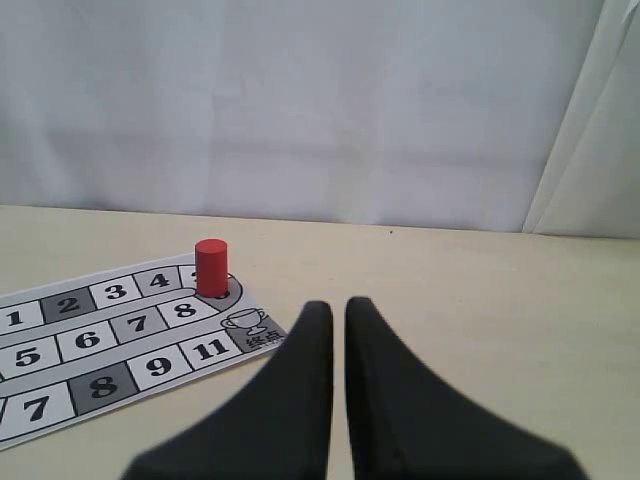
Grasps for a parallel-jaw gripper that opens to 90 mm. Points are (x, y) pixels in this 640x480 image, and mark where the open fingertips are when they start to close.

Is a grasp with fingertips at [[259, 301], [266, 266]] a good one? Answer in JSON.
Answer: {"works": false, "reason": "misses"}

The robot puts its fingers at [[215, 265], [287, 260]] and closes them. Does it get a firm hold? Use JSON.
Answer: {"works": false, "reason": "finger_hits_object"}

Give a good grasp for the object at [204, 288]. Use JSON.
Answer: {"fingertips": [[185, 272], [236, 270]]}

